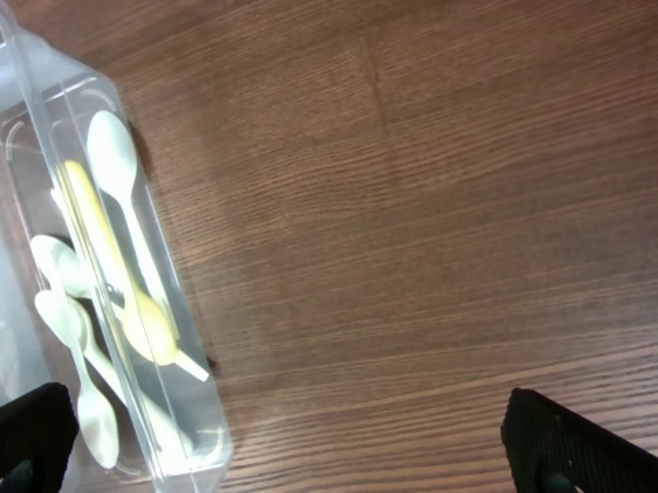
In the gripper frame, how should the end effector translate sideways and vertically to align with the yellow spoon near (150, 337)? It's 95 mm to the left and 112 mm down in the gripper's frame.
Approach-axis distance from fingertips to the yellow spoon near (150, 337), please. Roughly 177 mm ahead of the tips.
